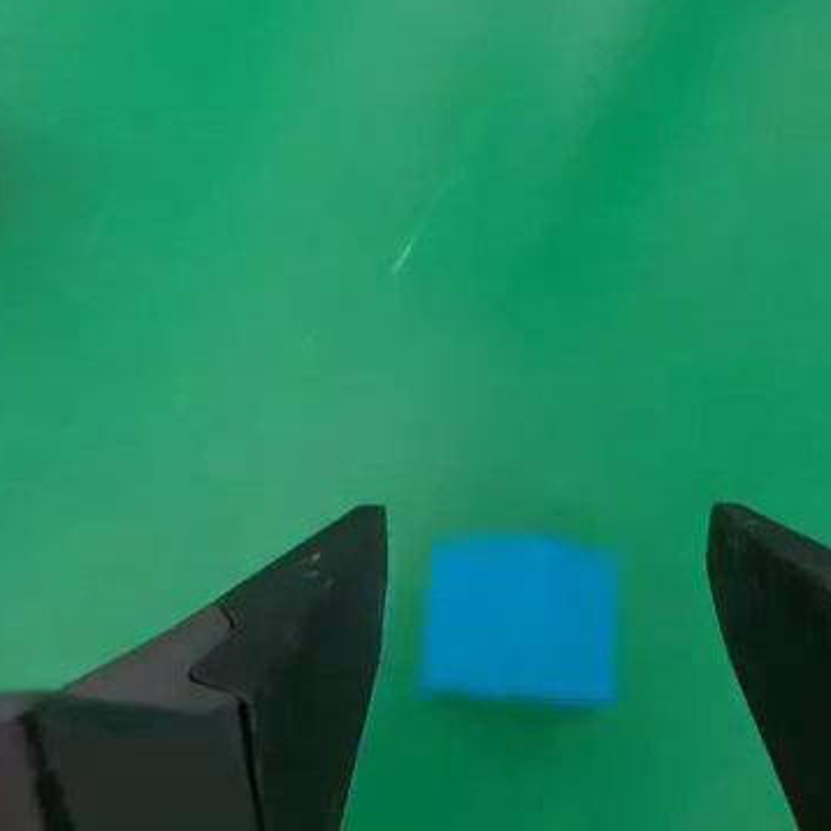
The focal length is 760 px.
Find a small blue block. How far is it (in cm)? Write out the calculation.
Location: (521, 618)
Opposite edges: (430, 609), (615, 625)
Size in the image = √((615 − 430)² + (625 − 609)²) = 186 px
Real size ≈ 3.6 cm
Distance = focal length × real size ÷ size in the image = 760 × 3.6 ÷ 186 = 14.7 cm
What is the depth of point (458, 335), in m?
0.172
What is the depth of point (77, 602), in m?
0.143
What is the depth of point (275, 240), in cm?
17.4
